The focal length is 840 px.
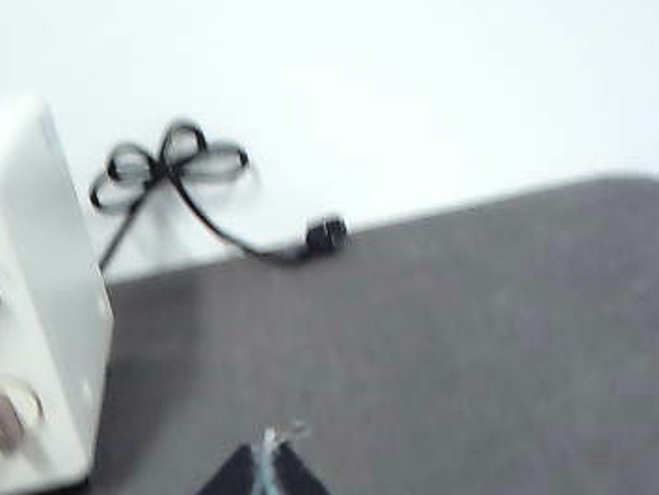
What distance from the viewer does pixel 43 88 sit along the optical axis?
2.440 ft

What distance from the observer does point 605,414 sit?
1.628 feet

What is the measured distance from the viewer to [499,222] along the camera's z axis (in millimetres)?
801

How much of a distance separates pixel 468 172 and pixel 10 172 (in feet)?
1.688

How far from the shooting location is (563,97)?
2.748 feet

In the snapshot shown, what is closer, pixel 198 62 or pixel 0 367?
pixel 0 367

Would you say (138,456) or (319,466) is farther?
(138,456)

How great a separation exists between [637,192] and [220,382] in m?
0.452

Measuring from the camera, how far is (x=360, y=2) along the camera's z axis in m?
0.770

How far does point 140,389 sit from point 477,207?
0.399 meters

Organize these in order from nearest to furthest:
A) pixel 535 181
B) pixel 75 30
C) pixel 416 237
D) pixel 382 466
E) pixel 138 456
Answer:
1. pixel 382 466
2. pixel 138 456
3. pixel 75 30
4. pixel 416 237
5. pixel 535 181

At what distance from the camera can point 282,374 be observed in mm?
590

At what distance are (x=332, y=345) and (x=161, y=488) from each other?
0.606ft

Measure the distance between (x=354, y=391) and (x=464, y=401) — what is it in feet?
0.239

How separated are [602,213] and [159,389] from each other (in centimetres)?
43.5

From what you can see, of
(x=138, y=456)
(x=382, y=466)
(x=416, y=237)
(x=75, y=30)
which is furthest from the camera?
(x=416, y=237)

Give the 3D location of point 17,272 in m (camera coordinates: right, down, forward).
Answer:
(-0.156, 0.012, 0.411)

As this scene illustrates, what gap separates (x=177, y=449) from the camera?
52.1 centimetres

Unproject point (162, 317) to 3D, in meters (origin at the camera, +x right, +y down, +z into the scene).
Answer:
(-0.143, 0.060, 0.709)

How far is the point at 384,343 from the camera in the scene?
614 millimetres

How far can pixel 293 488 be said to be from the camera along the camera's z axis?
0.109 m

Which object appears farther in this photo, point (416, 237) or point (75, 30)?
point (416, 237)

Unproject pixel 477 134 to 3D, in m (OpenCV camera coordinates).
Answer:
(0.142, -0.108, 0.836)
